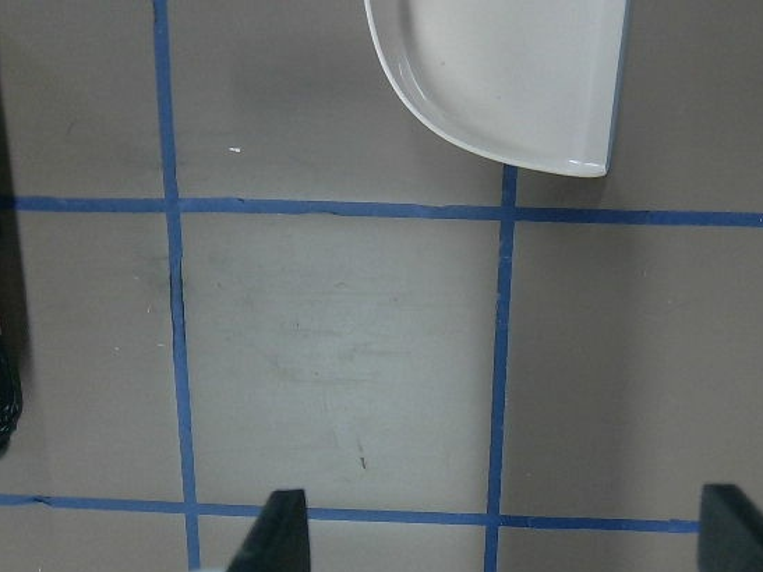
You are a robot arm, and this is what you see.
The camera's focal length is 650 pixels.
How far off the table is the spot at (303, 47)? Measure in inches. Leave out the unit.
0.0
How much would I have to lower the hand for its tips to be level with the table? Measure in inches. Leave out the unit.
12.6
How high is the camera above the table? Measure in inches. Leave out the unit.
18.4
